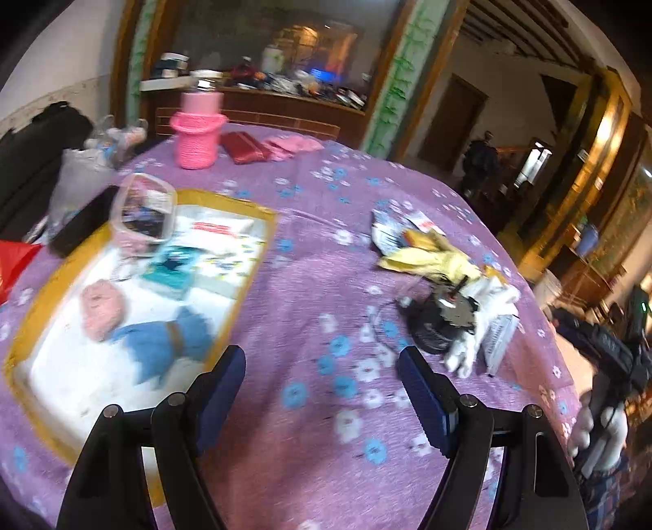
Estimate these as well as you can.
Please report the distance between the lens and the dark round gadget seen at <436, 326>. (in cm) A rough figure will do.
Approx. 23 cm

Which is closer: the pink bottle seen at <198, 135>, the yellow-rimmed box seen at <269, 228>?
The yellow-rimmed box

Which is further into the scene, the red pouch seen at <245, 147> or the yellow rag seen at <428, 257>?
The red pouch

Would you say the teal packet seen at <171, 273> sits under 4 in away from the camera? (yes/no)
No

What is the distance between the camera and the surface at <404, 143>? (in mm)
Approx. 1174 mm

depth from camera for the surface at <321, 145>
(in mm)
Approx. 589 mm

